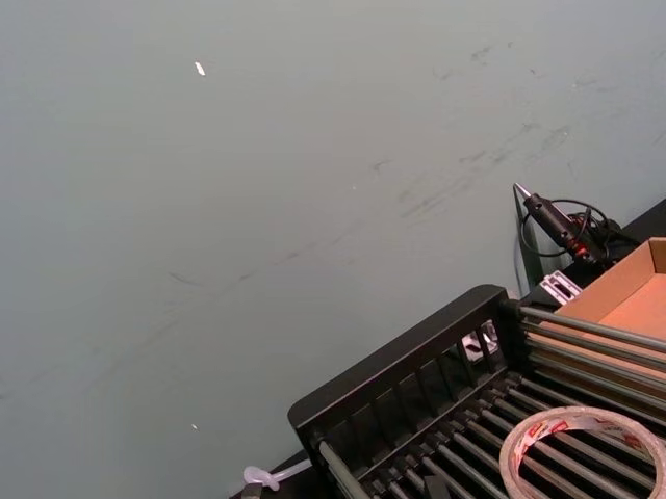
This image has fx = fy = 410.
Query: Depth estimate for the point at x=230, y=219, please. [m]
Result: 0.40 m
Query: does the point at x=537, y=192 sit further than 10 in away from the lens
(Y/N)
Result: Y
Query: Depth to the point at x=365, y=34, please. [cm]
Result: 41 cm
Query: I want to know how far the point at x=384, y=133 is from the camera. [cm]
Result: 44 cm
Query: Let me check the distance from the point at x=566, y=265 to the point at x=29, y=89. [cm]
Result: 62 cm
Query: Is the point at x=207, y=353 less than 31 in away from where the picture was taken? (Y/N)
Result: Y
